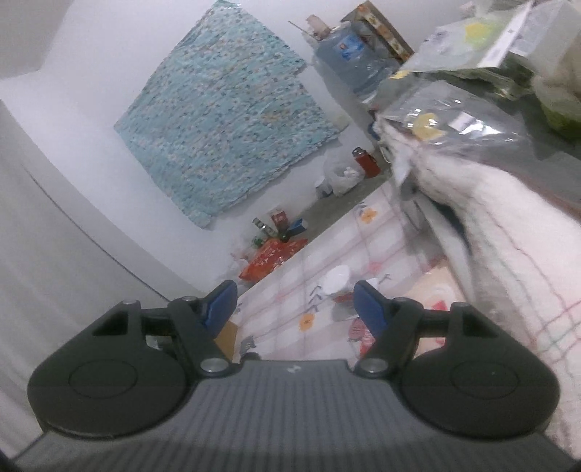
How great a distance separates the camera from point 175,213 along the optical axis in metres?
1.955

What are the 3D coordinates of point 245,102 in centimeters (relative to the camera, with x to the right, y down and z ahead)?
(-30.5, -80.7, 162.6)

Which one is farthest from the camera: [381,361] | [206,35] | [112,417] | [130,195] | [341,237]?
[130,195]

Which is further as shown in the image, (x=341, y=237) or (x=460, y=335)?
(x=341, y=237)

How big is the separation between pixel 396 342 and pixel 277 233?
1972mm

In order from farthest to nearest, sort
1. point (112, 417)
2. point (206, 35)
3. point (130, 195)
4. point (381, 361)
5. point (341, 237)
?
point (130, 195), point (206, 35), point (341, 237), point (381, 361), point (112, 417)

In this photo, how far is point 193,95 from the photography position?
160.1cm

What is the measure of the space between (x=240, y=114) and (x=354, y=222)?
4.756ft

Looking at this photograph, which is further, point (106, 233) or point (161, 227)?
point (161, 227)

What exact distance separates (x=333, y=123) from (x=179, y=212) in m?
1.315

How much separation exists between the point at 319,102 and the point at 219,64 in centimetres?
70.3

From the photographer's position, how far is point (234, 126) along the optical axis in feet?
5.604

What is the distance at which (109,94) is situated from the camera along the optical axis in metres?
1.548

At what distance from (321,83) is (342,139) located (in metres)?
0.399

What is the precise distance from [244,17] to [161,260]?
5.393 ft

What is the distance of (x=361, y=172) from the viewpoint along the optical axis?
164.7cm

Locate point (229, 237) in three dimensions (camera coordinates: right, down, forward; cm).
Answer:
(-49.6, 8.9, 210.9)

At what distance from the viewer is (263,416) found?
0.045m

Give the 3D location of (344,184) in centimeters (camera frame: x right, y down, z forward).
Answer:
(32.5, -25.7, 166.8)

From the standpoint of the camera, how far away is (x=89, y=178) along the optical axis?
1.450 m

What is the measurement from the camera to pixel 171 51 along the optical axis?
1.431 m

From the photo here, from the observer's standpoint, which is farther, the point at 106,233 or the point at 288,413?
the point at 106,233

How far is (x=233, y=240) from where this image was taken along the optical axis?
2.093 metres
